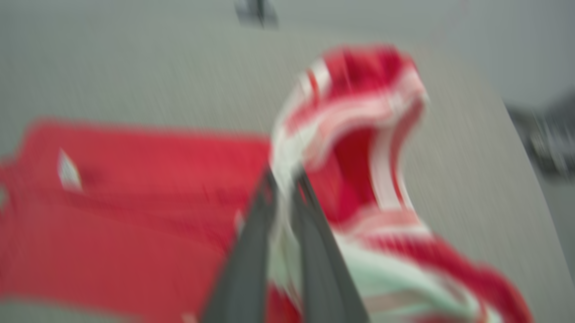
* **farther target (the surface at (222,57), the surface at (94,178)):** the surface at (222,57)
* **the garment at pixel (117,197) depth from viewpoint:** 195 mm
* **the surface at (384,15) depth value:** 544 mm
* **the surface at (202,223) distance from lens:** 190 mm
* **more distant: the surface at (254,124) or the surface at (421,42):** the surface at (421,42)
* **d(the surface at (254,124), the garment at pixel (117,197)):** 146 mm
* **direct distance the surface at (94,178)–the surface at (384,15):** 667 mm
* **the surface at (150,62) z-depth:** 280 mm
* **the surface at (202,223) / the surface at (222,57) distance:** 219 mm
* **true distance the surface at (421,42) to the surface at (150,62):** 649 mm
